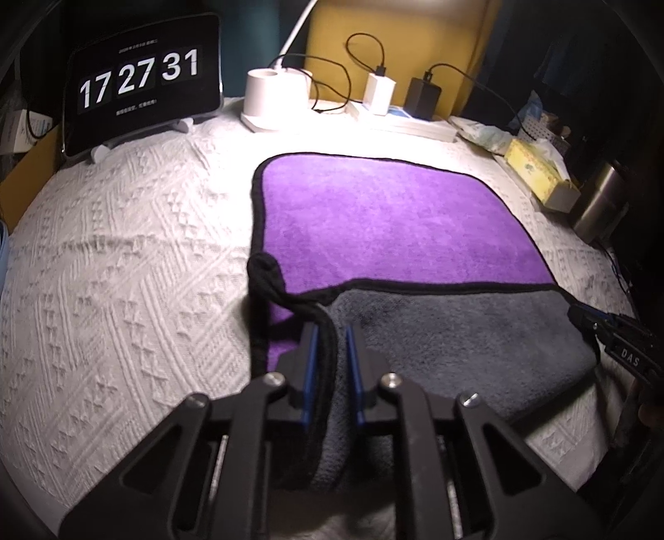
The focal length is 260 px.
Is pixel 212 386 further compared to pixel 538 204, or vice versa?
pixel 538 204

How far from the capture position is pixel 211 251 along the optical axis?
15.9cm

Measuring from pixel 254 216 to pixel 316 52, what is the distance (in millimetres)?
323

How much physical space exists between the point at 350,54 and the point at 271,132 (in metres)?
0.204

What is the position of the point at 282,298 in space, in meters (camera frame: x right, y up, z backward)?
(-0.024, -0.015, -0.130)

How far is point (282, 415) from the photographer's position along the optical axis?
6.7cm

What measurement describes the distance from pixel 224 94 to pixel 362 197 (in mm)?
329

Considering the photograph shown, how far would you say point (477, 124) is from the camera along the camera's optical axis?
350mm

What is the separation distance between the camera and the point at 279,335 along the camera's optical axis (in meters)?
0.131

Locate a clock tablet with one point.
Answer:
[140,78]

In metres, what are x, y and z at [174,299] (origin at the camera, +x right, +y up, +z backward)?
(-0.094, -0.019, -0.133)

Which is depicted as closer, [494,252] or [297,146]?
[494,252]

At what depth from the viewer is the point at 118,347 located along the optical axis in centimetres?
10.6

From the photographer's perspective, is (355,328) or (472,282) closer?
(355,328)

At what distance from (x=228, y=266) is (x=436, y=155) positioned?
0.319 m

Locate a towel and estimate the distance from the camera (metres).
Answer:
[386,224], 0.198 metres

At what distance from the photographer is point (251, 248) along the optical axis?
0.534 feet

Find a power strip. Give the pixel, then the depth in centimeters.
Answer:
[398,112], 34.9 centimeters

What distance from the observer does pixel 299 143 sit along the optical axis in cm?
26.5

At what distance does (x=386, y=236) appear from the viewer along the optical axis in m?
0.188
